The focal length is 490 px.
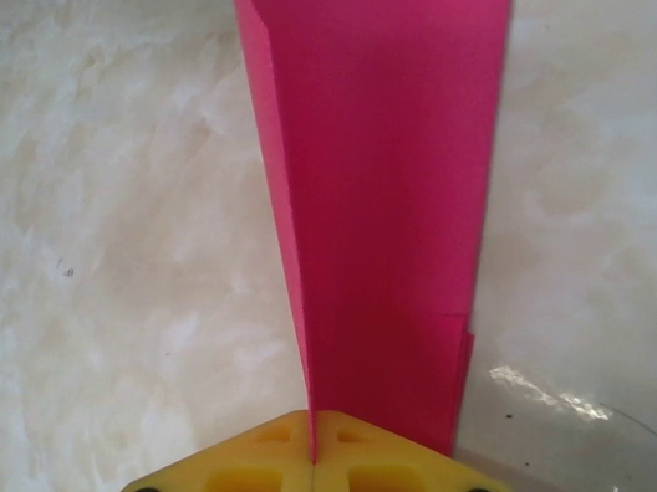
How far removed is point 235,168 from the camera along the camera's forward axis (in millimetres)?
143

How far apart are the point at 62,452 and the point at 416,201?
0.13 meters

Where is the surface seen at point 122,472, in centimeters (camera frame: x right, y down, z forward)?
(-5.5, 6.1, 12.9)

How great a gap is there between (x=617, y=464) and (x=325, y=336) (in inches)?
2.21

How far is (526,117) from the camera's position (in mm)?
101

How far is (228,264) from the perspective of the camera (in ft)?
0.43

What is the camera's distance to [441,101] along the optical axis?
0.11 meters

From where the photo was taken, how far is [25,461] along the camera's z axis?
0.15m

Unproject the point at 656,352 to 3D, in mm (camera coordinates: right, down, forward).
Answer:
(51, 17, 77)

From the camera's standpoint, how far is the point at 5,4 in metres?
0.32

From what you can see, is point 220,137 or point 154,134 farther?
point 154,134

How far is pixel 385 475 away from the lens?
70mm

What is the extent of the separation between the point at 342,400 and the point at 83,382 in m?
0.10

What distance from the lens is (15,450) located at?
157 mm

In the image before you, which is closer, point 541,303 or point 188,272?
point 541,303

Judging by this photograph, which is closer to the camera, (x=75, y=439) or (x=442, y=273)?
(x=442, y=273)

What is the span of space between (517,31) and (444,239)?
5.0cm
